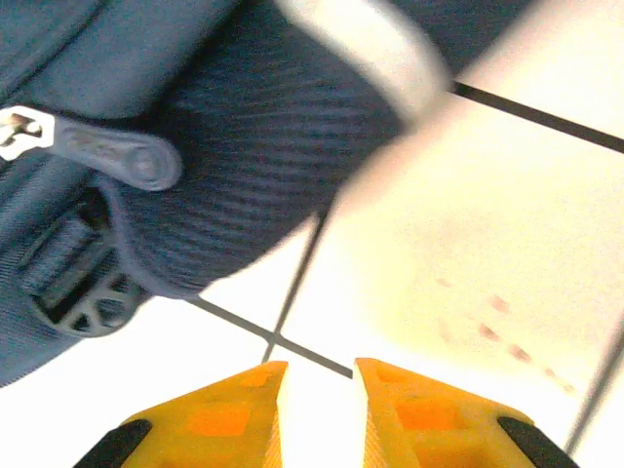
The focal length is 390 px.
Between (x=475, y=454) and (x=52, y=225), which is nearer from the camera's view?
(x=475, y=454)

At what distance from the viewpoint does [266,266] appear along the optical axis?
0.438 feet

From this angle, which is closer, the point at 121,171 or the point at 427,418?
the point at 427,418

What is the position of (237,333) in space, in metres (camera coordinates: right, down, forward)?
(-0.026, 0.034, 0.136)

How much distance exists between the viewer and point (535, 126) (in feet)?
0.393

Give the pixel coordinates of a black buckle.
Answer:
[88,303]

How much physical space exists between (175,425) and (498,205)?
0.109 metres

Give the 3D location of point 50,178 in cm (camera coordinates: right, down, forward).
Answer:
(-6.7, -1.5, 9.7)

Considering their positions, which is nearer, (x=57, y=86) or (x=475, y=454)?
(x=475, y=454)

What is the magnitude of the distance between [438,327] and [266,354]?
0.059m

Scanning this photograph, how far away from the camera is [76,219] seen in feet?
0.345

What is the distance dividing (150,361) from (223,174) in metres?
0.087

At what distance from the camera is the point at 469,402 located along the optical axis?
0.067m

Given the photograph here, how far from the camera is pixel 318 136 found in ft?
0.285

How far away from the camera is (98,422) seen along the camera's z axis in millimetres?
146

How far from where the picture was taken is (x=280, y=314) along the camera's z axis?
0.438 ft

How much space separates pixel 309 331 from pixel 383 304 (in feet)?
0.088

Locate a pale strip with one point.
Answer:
[374,49]

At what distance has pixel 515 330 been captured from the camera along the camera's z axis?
4.79 inches
